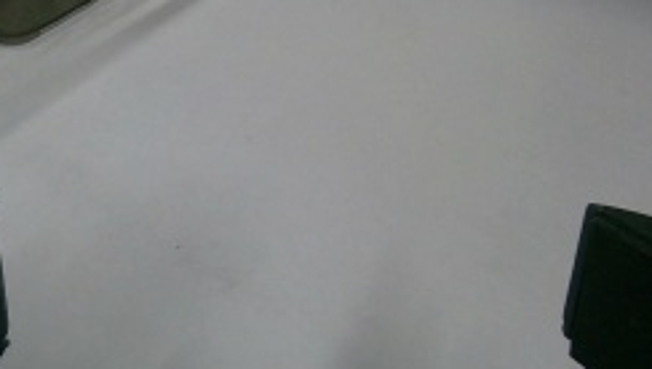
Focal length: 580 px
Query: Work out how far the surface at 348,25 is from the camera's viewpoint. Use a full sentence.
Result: The estimated depth of the surface at 348,25 from the camera is 0.260 m.
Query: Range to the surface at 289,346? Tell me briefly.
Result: The surface at 289,346 sits 0.147 m from the camera.
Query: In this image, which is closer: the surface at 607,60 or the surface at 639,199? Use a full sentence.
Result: Of the surface at 607,60 and the surface at 639,199, the camera is closer to the surface at 639,199.
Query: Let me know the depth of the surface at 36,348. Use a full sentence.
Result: Seen from the camera, the surface at 36,348 lies at a depth of 0.127 m.
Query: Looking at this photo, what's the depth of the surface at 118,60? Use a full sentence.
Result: From the lens, the surface at 118,60 is about 0.205 m away.
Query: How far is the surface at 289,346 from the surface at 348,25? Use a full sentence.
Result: The direct distance between the surface at 289,346 and the surface at 348,25 works out to 0.159 m.
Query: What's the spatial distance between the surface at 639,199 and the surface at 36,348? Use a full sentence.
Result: Measured in 3D, the distance from the surface at 639,199 to the surface at 36,348 is 0.206 m.
